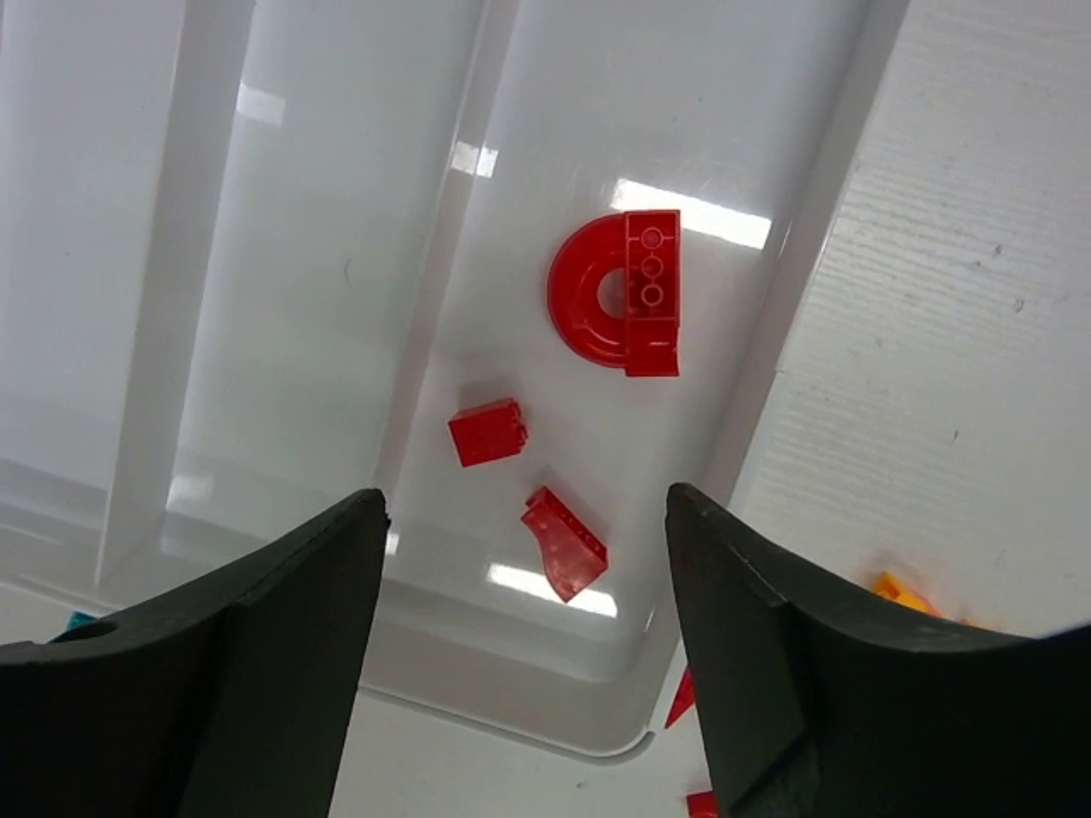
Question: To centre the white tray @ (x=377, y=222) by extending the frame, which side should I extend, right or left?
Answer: left

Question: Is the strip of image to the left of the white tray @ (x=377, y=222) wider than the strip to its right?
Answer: no

